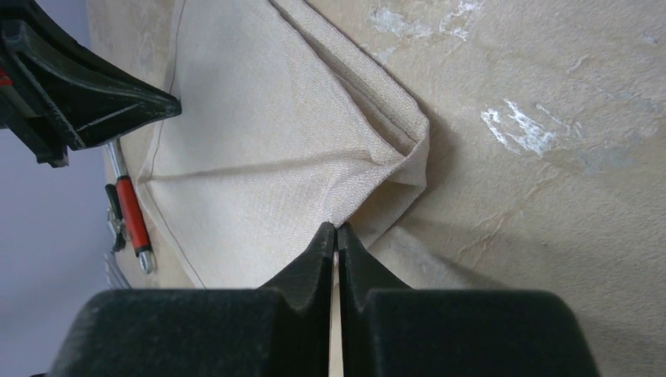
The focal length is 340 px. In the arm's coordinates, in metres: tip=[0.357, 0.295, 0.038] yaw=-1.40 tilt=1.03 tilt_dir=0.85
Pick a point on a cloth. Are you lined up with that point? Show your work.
Cloth: pixel (290, 152)
Where the gripper would land if lowered vertically: (362, 222)
Offset right in the image ≈ -0.061 m
Offset up in the image ≈ 0.031 m
Image right, in the arm's axes = (cos(yaw), sin(yaw)) = (cos(-1.40), sin(-1.40)) = (0.170, -0.985)
Image up, in the arm's axes = (-sin(yaw), cos(yaw)) = (0.985, 0.170)
Move = offset right · image right + offset up · image up = -0.061 · (0.170, -0.985) + 0.031 · (0.985, 0.170) = (0.020, 0.065) m
New position = tip + move = (0.357, 0.295) + (0.020, 0.065) = (0.377, 0.360) m
Length of the move = √(0.020² + 0.065²) = 0.068 m
Lined up (within 0.02 m)? 0.068 ≥ 0.02, so no
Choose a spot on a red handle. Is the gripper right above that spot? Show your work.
Red handle: pixel (133, 215)
Where the gripper would land if lowered vertically: (362, 222)
Offset right in the image ≈ -0.390 m
Offset up in the image ≈ -0.060 m (measured in the arm's xy plane; from this camera angle, the point appears above the landing spot)
Image right, in the arm's axes = (cos(yaw), sin(yaw)) = (cos(-1.40), sin(-1.40)) = (0.170, -0.985)
Image up, in the arm's axes = (-sin(yaw), cos(yaw)) = (0.985, 0.170)
Move = offset right · image right + offset up · image up = -0.390 · (0.170, -0.985) + (-0.060) · (0.985, 0.170) = (-0.125, 0.374) m
New position = tip + move = (0.357, 0.295) + (-0.125, 0.374) = (0.232, 0.669) m
Length of the move = √((-0.125)² + 0.374²) = 0.394 m
Lined up (within 0.02 m)? 0.394 ≥ 0.02, so no
